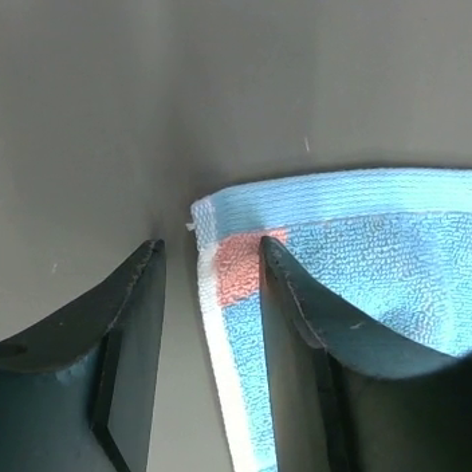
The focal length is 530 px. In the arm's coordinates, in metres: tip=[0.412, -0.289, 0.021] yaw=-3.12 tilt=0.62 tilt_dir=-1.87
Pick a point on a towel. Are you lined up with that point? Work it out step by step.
Towel: pixel (469, 262)
Going straight down, the gripper lands at: (209, 250)
Offset right in the image ≈ 0.086 m
Offset up in the image ≈ -0.012 m
Image right, in the arm's axes = (cos(yaw), sin(yaw)) = (cos(-3.12), sin(-3.12)) = (-1.000, -0.022)
Image up, in the arm's axes = (-sin(yaw), cos(yaw)) = (0.022, -1.000)
Move = offset right · image right + offset up · image up = 0.086 · (-1.000, -0.022) + (-0.012) · (0.022, -1.000) = (-0.086, 0.010) m
Goal = tip + move = (0.412, -0.289) + (-0.086, 0.010) = (0.326, -0.279) m
Length of the move = √((-0.086)² + 0.010²) = 0.087 m
Lined up (within 0.02 m)? 0.087 ≥ 0.02, so no
